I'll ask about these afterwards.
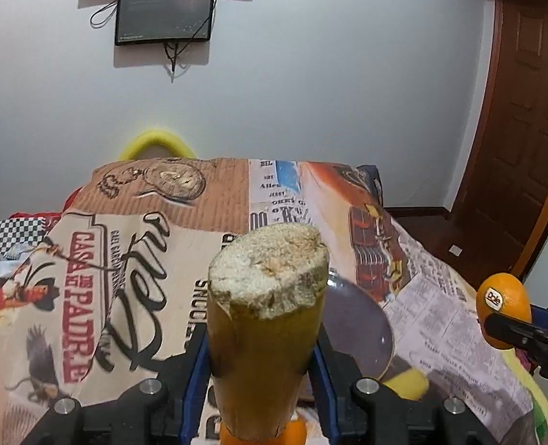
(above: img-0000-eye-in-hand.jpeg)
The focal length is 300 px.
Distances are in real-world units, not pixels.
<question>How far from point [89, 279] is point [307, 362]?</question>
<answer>It's about 336 mm.</answer>
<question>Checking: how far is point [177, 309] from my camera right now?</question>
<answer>Approximately 324 mm.</answer>
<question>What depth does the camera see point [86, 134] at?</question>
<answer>Roughly 1099 mm from the viewpoint.</answer>
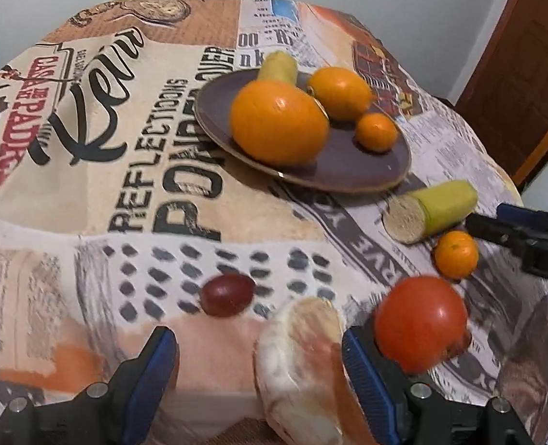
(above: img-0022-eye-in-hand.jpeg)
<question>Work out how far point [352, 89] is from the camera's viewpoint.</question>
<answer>Around 249 mm.</answer>
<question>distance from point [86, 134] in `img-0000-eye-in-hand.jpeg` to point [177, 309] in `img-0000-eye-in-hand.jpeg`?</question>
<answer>My estimate is 1171 mm.</answer>
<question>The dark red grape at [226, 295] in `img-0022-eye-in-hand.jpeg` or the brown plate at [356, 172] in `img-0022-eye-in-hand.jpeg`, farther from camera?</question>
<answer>The brown plate is farther.</answer>
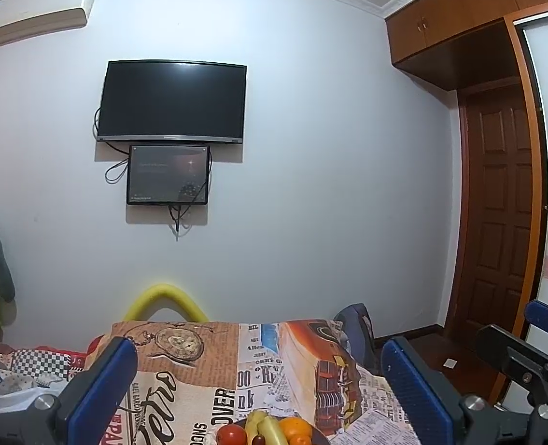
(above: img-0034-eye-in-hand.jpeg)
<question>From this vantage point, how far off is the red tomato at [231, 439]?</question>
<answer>About 346 mm from the camera.</answer>
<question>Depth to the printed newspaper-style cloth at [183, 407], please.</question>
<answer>The printed newspaper-style cloth at [183, 407] sits about 472 mm away.</answer>
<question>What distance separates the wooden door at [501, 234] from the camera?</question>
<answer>Roughly 1638 mm from the viewpoint.</answer>
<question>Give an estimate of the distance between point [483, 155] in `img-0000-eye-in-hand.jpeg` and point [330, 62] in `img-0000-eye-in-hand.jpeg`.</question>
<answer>Just about 1330 mm.</answer>
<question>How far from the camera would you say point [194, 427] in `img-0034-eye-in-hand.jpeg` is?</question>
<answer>Its depth is about 421 mm.</answer>
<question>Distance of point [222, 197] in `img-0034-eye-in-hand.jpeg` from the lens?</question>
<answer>It's about 1495 mm away.</answer>
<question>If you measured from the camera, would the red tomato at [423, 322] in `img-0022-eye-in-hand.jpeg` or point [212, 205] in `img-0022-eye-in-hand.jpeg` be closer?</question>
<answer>Pretty sure it's the red tomato at [423, 322] in `img-0022-eye-in-hand.jpeg`.</answer>
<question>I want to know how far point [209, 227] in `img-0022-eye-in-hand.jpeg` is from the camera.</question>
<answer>I'd estimate 173 mm.</answer>
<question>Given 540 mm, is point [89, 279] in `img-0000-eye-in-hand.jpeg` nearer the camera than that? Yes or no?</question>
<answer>yes</answer>
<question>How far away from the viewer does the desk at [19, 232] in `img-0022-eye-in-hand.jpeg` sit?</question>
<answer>136 mm from the camera.</answer>
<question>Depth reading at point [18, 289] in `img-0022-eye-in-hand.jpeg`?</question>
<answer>About 111 mm.</answer>
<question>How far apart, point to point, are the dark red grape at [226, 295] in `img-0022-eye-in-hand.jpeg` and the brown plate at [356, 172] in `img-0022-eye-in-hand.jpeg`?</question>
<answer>Looks like 150 mm.</answer>
